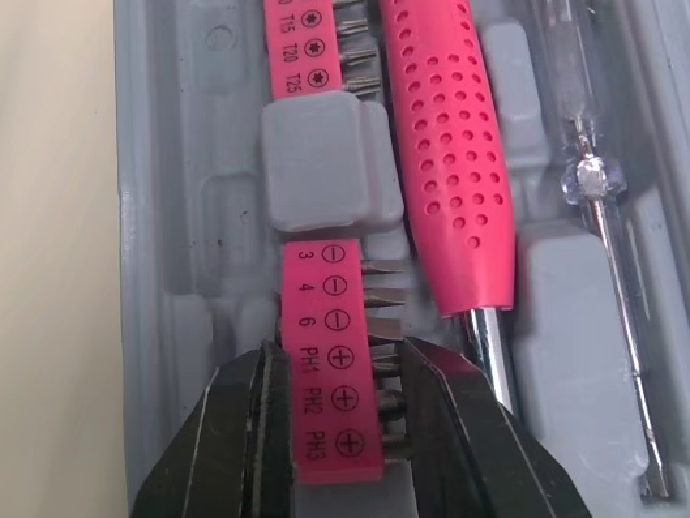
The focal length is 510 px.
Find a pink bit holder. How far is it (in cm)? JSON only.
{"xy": [331, 368], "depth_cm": 9.8}
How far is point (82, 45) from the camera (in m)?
0.136
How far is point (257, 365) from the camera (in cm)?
8.5
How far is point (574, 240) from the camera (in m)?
0.100
